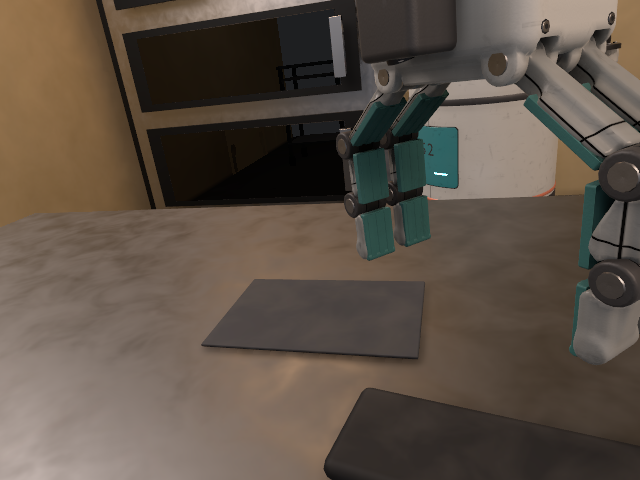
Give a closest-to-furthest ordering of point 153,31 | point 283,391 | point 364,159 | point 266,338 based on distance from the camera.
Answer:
1. point 364,159
2. point 283,391
3. point 266,338
4. point 153,31

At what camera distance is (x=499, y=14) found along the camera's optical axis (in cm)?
14.3

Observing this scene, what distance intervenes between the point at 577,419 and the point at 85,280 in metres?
0.520

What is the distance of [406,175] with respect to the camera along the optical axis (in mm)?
260

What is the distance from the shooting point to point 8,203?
2281 millimetres

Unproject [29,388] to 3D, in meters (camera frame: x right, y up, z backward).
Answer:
(-0.230, -0.117, -0.358)

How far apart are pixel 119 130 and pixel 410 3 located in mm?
3291

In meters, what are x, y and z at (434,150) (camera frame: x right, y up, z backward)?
(0.222, 0.174, -0.878)

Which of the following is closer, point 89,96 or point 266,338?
point 266,338

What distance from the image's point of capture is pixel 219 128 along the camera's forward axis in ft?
8.713

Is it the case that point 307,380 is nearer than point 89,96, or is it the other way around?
point 307,380

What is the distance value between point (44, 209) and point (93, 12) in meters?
1.315

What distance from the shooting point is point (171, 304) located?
1.519 feet

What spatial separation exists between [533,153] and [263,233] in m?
0.534

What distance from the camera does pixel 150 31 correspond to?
2534 mm

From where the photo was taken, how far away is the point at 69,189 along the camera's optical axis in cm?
264.9

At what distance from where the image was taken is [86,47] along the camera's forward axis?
278.6cm

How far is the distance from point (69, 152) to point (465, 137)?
2.537 meters

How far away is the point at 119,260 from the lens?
59.6 cm

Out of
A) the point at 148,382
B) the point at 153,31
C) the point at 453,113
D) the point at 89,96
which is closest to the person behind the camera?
the point at 148,382

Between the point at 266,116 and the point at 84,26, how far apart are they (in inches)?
50.48

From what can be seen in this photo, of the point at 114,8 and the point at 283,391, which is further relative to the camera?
the point at 114,8

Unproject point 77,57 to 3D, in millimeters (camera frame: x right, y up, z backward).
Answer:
(-1455, 1095, -2717)
